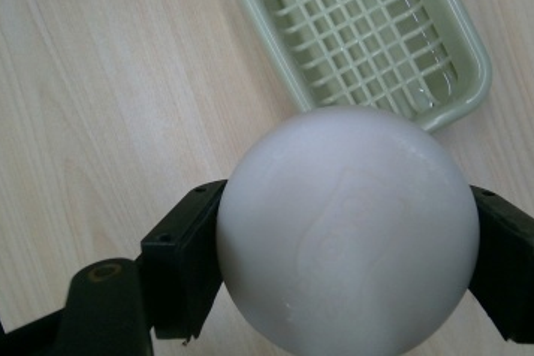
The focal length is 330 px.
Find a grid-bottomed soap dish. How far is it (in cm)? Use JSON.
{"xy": [371, 48], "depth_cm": 16.3}
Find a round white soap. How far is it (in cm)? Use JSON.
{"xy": [347, 228], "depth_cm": 6.7}
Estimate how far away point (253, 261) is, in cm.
7.1
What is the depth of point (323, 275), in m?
0.068
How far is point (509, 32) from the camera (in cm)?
17.4
